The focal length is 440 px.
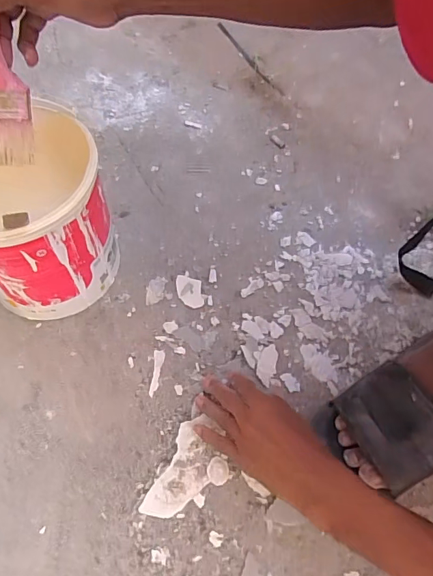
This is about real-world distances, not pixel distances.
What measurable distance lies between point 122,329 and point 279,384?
20.2 centimetres

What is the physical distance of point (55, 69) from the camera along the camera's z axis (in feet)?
2.587

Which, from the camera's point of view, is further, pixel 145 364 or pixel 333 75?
pixel 333 75

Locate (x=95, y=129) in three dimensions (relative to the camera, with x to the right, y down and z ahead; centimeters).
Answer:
(-19.8, -26.1, 71.7)

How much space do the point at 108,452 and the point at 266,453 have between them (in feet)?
0.608

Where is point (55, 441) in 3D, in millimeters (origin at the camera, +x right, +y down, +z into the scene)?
(-179, 170, 484)

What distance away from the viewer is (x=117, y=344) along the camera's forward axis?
54.2 centimetres

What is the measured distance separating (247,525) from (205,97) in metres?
0.673

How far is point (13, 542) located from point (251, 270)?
409 millimetres

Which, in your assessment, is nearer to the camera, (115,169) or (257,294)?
(257,294)

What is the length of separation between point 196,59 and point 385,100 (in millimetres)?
351

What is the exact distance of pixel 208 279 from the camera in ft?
1.925

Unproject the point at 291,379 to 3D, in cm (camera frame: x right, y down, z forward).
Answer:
(8.7, 10.7, 52.6)

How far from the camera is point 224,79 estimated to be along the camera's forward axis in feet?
2.709

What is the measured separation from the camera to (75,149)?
1.596 feet

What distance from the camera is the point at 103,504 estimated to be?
458mm

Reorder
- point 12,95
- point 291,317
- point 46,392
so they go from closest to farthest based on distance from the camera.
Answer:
point 12,95 < point 46,392 < point 291,317

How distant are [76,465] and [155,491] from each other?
90mm

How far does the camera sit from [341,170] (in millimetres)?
715

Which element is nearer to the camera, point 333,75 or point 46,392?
point 46,392

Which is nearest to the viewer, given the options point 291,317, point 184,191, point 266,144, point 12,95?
point 12,95

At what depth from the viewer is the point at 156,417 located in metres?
0.503

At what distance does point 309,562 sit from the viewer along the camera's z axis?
439 millimetres
